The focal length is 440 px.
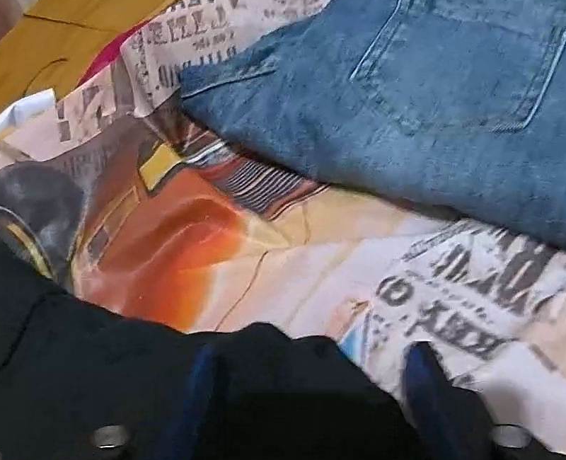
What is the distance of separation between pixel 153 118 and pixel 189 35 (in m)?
0.061

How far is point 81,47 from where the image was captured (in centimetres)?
42.5

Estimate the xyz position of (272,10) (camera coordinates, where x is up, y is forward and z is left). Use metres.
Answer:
(0.158, 0.286, 0.009)

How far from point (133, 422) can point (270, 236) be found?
14.4 centimetres

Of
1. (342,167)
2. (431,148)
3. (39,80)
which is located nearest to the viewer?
(431,148)

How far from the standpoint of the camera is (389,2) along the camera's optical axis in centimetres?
26.4

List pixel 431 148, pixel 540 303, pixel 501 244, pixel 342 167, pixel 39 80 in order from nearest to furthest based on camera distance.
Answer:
1. pixel 540 303
2. pixel 501 244
3. pixel 431 148
4. pixel 342 167
5. pixel 39 80

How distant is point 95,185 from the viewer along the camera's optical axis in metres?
0.247

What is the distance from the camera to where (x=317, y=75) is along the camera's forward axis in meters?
0.242

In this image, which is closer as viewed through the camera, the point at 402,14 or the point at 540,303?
the point at 540,303

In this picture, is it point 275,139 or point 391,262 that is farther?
point 275,139

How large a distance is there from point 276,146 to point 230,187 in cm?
3.6

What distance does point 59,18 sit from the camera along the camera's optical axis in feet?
1.600

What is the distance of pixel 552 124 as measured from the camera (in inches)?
6.87

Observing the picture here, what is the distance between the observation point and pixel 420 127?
0.205m

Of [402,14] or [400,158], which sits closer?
[400,158]

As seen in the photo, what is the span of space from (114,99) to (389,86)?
6.84 inches

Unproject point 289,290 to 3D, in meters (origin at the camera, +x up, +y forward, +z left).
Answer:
(-0.025, 0.179, -0.002)

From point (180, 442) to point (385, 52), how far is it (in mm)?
237

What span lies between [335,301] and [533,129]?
12.3 cm

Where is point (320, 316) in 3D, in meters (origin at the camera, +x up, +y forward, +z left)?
(-0.033, 0.165, -0.014)

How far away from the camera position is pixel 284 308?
0.570 feet

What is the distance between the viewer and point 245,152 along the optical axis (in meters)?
0.258
